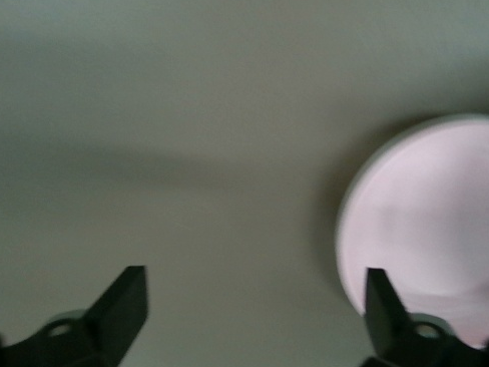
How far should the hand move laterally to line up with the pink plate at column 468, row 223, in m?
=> right: 0.171 metres
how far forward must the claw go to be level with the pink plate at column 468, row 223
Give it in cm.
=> 16.5 centimetres
